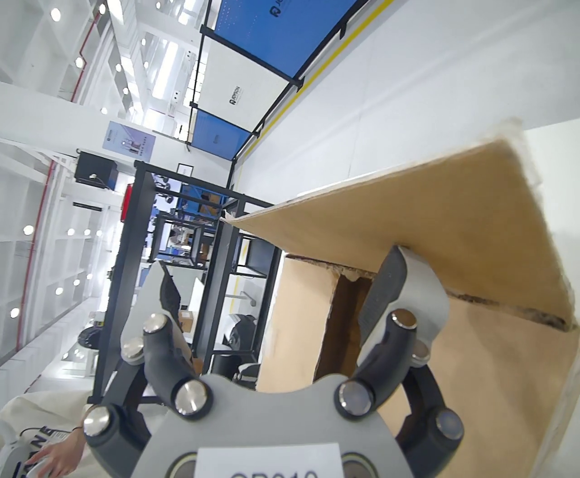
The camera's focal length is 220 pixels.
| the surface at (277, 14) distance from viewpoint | 162.3 centimetres |
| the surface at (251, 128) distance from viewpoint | 317.9 centimetres |
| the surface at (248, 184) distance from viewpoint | 325.3 centimetres |
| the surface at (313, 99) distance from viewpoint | 193.7 centimetres |
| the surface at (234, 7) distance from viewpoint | 164.7 centimetres |
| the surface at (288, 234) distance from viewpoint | 19.2 centimetres |
